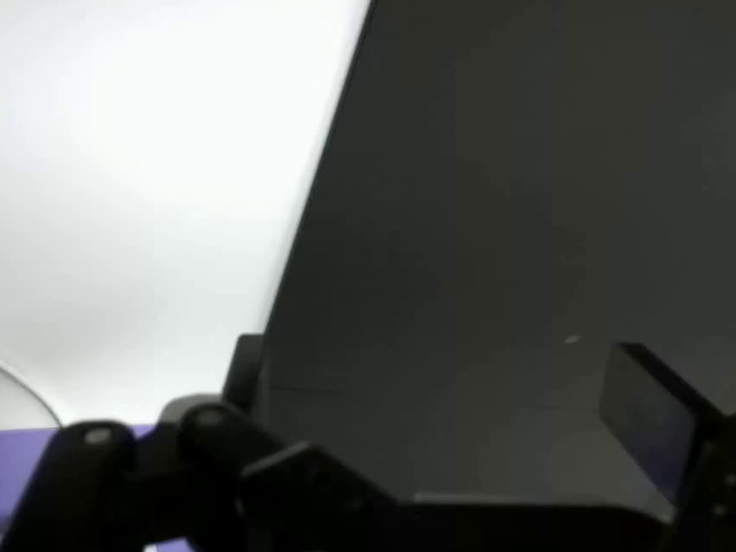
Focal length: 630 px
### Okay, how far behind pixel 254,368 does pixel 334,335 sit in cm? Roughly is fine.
From the camera, pixel 334,335 is more distant than pixel 254,368 by 43 cm.

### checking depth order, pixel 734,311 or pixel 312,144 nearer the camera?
For pixel 734,311 versus pixel 312,144, closer to the camera is pixel 312,144.

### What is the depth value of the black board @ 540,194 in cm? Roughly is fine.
The black board @ 540,194 appears at a camera distance of 56 cm.

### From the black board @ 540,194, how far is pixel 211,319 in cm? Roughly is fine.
Measured point to point, the black board @ 540,194 and pixel 211,319 are 30 cm apart.

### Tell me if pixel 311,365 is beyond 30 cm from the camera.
Yes

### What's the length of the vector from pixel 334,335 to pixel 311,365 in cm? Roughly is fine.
The straight-line distance between pixel 334,335 and pixel 311,365 is 4 cm.

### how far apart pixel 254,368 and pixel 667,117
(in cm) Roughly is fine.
Pixel 254,368 and pixel 667,117 are 54 cm apart.

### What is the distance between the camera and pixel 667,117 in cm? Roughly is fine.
Seen from the camera, pixel 667,117 lies at a depth of 57 cm.

